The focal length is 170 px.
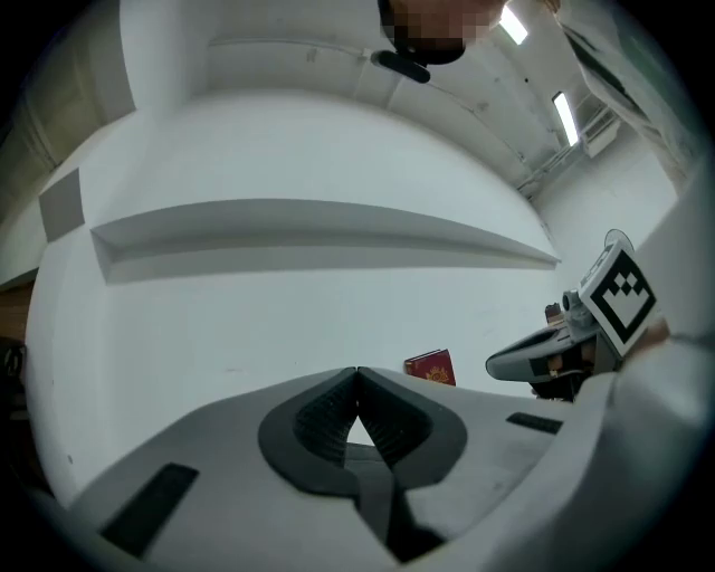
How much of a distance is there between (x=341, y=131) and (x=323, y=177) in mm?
500

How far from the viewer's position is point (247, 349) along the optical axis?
0.405 metres

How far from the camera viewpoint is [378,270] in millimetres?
645

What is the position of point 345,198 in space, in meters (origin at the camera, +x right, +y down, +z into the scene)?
(-0.033, -0.279, 0.504)

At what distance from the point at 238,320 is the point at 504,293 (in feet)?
4.722

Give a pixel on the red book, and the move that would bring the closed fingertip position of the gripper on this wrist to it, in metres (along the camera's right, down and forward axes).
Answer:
(431, 366), offset (0.246, 0.221, 0.400)

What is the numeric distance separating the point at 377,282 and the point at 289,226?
367 mm

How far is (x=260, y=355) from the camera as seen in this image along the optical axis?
41.2 cm

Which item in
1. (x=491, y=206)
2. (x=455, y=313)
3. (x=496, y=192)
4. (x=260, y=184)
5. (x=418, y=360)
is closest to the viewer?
(x=260, y=184)

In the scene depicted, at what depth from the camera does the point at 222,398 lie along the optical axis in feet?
1.090

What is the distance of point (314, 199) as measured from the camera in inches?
18.19

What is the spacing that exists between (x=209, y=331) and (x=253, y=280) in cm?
19.8

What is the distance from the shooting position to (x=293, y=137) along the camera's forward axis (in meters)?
0.579

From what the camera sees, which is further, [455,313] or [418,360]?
[455,313]

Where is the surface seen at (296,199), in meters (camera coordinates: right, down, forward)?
(-0.171, -0.248, 0.442)

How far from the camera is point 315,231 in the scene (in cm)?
59.3

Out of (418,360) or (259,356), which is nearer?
(259,356)

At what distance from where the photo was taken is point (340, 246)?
63.1 cm
